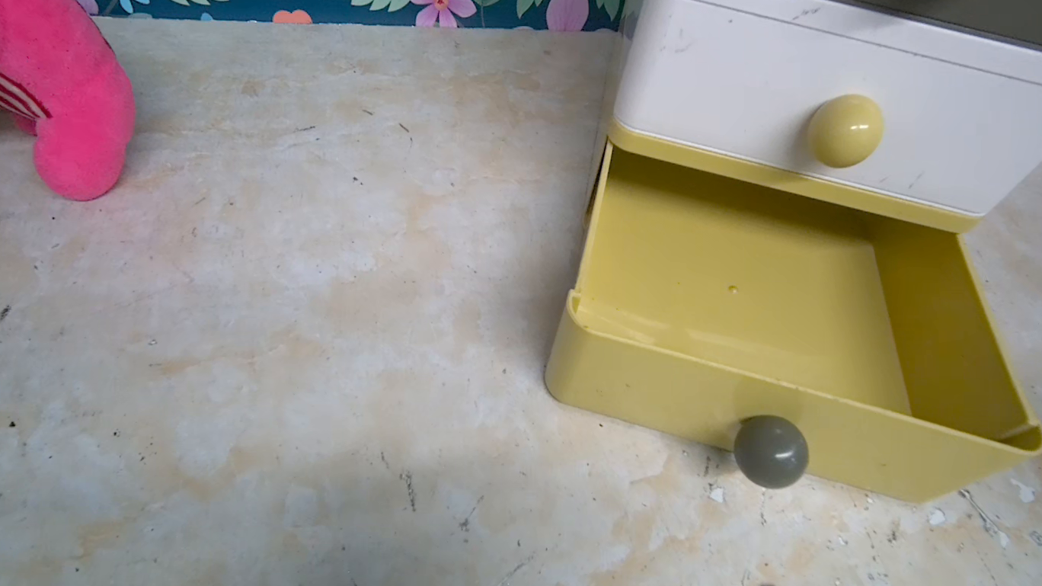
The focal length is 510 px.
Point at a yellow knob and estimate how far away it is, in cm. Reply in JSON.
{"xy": [846, 129], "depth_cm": 21.8}
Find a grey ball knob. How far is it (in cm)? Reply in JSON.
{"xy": [770, 446], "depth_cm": 21.0}
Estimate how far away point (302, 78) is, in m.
0.384
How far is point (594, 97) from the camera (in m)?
0.424
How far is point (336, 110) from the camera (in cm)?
36.7
